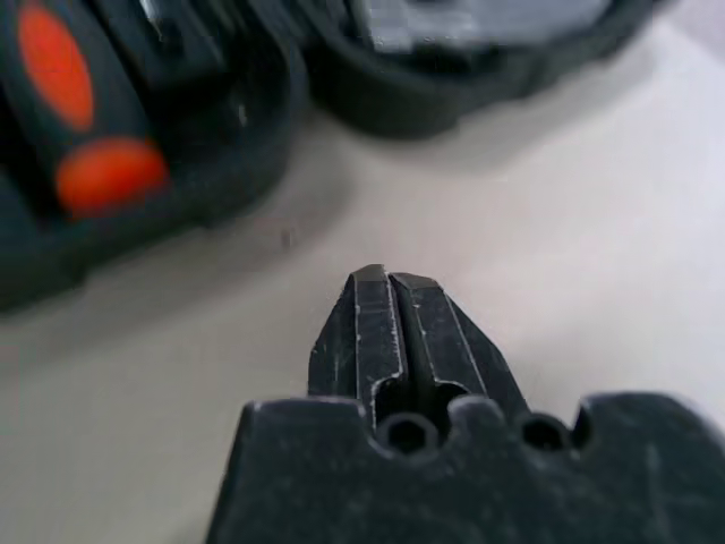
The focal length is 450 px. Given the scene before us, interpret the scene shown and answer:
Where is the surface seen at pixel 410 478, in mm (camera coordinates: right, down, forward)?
(6, 25, 52)

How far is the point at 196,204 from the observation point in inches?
3.77

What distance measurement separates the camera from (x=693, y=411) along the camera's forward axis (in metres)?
0.061

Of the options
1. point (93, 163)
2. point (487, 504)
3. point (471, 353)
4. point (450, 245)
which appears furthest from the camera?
point (450, 245)

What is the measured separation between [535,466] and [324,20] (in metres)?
0.111

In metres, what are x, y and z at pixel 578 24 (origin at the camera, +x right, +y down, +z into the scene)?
(0.067, -0.074, 0.135)

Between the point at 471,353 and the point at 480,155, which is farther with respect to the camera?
the point at 480,155

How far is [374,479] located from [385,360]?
19 millimetres

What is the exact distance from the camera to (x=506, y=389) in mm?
65

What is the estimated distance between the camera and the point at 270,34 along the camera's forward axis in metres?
0.106

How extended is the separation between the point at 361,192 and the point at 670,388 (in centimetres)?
9.8

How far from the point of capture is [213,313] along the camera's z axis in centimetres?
10.6

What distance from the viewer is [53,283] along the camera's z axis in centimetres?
9.4

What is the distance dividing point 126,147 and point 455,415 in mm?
86

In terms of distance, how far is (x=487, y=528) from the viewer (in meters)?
0.047

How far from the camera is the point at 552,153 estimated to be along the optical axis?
14.7 centimetres

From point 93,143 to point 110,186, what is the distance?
0.033 feet

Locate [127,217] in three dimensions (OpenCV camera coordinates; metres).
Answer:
(-0.046, -0.010, 0.088)

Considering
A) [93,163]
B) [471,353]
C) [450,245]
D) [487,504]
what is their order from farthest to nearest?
[450,245]
[93,163]
[471,353]
[487,504]

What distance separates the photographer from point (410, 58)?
0.120 metres

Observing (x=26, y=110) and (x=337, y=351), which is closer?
(x=337, y=351)

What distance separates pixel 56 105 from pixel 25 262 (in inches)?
1.40

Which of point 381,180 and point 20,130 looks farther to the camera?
point 381,180
